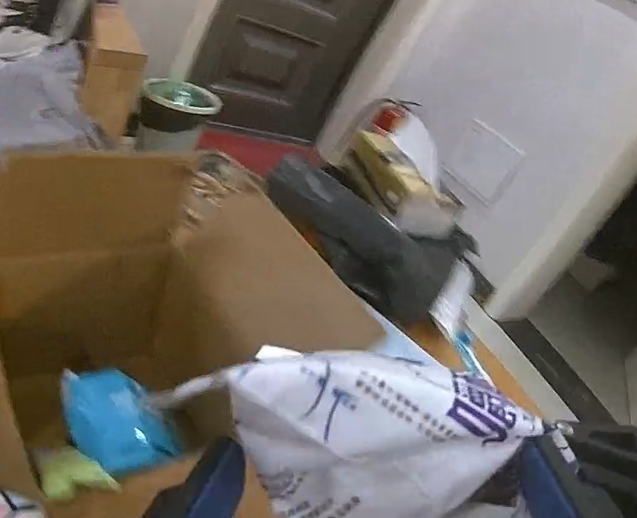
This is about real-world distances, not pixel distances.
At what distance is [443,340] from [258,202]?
14.06 inches

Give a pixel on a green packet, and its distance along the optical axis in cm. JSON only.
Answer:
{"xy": [74, 476], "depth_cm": 15.5}

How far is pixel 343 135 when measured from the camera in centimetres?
233.4

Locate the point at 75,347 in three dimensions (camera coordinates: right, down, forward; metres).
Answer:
(-0.188, 0.060, 0.305)

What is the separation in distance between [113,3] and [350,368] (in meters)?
1.68

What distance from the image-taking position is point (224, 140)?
2.13 metres

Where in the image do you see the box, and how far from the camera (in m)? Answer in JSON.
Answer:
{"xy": [107, 266], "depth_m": 0.285}

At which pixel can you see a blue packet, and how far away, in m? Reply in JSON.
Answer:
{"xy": [114, 421], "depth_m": 0.229}

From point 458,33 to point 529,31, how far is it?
14.78 inches

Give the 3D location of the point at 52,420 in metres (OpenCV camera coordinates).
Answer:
(-0.199, 0.107, 0.273)

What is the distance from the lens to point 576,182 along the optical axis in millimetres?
1529

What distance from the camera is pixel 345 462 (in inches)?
4.07

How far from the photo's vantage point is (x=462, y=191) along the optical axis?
6.308 feet

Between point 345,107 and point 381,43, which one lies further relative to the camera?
point 345,107

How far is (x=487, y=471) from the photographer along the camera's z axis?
0.327 feet

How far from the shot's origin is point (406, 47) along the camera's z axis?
6.747 feet

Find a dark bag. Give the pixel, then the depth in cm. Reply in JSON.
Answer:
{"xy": [372, 251], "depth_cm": 51.5}

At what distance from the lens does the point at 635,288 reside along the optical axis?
2.29 m

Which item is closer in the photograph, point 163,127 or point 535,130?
point 163,127

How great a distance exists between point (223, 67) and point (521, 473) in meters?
2.15

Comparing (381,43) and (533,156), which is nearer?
(533,156)
